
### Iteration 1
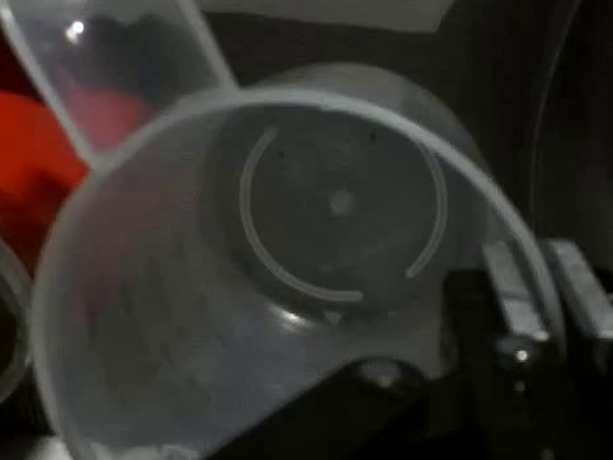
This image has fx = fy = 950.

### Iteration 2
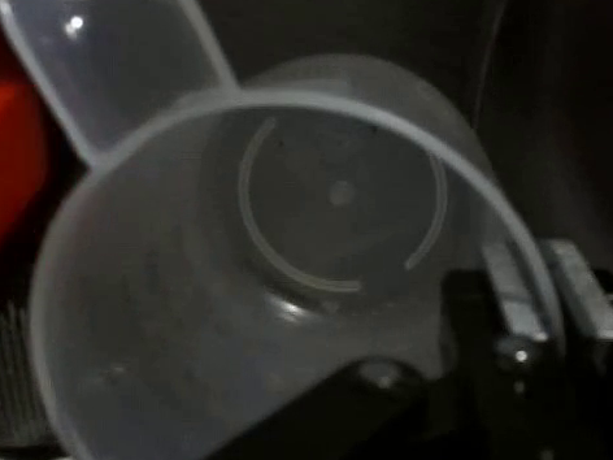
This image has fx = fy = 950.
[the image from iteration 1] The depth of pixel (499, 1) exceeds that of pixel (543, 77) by 5.0 cm.
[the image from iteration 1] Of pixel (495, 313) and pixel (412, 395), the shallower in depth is pixel (412, 395).
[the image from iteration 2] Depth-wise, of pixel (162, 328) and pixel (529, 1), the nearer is pixel (162, 328).
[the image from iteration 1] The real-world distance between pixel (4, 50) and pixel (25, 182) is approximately 4.6 cm.
